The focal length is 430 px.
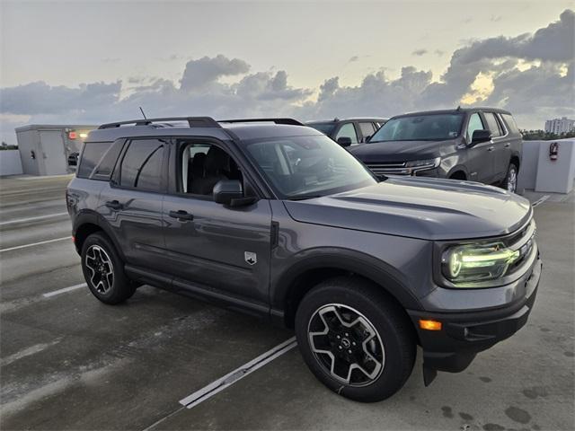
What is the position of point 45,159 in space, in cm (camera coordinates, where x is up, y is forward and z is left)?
(324, 2497, 1397)

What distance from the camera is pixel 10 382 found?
3.34 meters

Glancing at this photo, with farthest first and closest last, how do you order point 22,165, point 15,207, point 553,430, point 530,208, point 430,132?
point 22,165
point 15,207
point 430,132
point 530,208
point 553,430

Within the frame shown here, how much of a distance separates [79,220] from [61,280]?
1351mm

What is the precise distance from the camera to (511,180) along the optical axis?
9305mm

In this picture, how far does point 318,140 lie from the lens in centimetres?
405

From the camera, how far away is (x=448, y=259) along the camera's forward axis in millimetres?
2436

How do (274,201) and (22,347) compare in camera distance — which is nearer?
(274,201)

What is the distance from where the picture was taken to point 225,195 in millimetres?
3109

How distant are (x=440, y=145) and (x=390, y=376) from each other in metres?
5.13

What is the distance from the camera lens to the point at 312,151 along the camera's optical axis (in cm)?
383

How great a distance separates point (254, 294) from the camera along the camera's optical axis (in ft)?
10.7

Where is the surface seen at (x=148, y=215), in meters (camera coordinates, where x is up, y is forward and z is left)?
(0.00, 3.97, 1.27)

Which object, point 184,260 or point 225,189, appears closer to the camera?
point 225,189

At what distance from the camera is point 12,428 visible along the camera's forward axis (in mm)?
2795

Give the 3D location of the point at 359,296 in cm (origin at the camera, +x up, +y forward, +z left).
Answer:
(-50, 268, -45)

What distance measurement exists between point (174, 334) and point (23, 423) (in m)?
1.37

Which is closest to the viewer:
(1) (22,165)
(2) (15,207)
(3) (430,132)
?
(3) (430,132)

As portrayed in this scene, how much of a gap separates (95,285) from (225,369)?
2.23 metres

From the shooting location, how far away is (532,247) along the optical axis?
3059mm

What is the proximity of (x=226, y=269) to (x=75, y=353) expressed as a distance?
5.19 feet

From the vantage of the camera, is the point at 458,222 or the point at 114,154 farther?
the point at 114,154

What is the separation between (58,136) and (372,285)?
1072 inches
